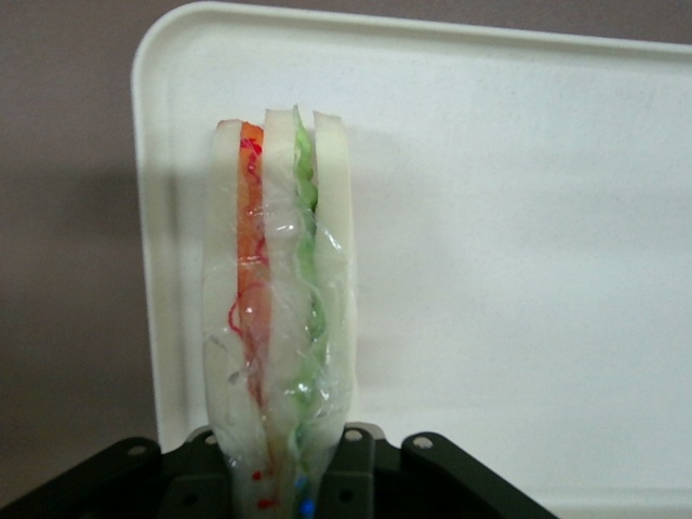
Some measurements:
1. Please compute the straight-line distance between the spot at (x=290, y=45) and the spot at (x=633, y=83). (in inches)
About 6.3 inches.
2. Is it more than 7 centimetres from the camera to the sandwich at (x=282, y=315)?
Yes
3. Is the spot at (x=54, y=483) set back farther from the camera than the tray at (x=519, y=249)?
No
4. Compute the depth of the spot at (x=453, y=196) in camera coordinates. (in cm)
About 20.3 centimetres.
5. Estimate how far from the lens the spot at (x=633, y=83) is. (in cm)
Looks like 19.7 centimetres.
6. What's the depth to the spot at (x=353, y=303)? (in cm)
About 21.1 centimetres.
